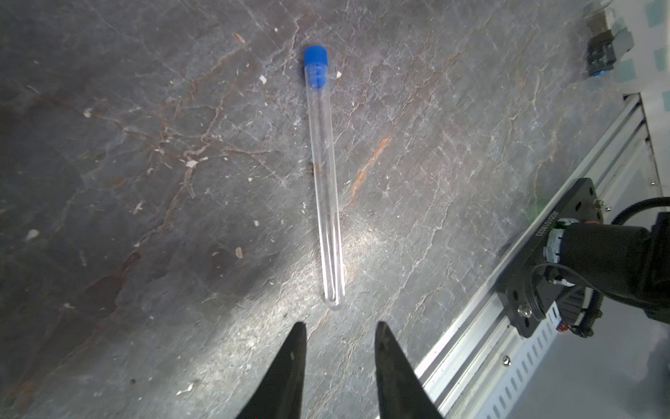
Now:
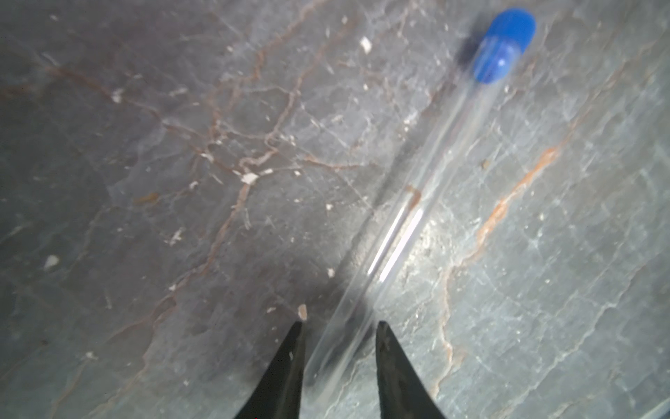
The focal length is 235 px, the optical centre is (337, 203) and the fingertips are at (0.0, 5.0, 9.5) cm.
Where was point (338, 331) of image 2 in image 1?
[266, 262]
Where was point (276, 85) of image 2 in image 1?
[205, 104]
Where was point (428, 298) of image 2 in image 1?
[325, 234]
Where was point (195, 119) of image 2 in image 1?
[148, 126]
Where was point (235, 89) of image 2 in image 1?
[176, 107]
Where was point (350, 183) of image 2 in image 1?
[263, 163]
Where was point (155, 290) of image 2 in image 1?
[123, 248]
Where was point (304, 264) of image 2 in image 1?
[236, 219]
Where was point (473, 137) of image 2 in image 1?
[333, 129]
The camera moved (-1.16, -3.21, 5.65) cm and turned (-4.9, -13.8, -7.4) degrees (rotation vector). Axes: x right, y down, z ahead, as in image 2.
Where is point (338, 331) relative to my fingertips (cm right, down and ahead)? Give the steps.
Same point in image 1: (266, 262)
Lens distortion: small
With the camera's turn undone = (266, 262) rotated by (4.9, 13.8, 7.4) degrees = (320, 233)
Parallax in y = 233 - 331 = -98 px
Pixels from centre = 233 - 203 = 30 px
Depth = (focal length * move down - pixels from centre * move ahead) / parallax = (235 * (-3.21) - 30 * 5.65) / (-98) = (-754.35 - 169.5) / (-98) = -923.85 / (-98) = 9.4 cm
Right of the camera: about 0.0 cm
Down from the camera: about 4.8 cm
From the fingertips = (right, down, depth) - fingertips = (0.0, 4.8, 9.4) - (0.0, 5.0, 9.5) = (0.0, -0.2, -0.1) cm
Would closing now pinch that exact spot? yes
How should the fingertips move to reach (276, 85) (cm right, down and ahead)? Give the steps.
Same point in image 1: (205, 104)
Lens distortion: small
With the camera's turn undone = (205, 104) rotated by (4.9, 13.8, 7.4) degrees = (282, 78)
Parallax in y = 78 - 85 = -7 px, too small to triangulate
Estimated depth: about 8.4 cm
Right of the camera: about -2.2 cm
Down from the camera: about -4.0 cm
From the fingertips = (right, down, depth) - fingertips = (-2.2, -4.0, 8.4) - (0.0, 5.0, 9.5) = (-2.2, -9.0, -1.1) cm
Would closing now pinch that exact spot? no
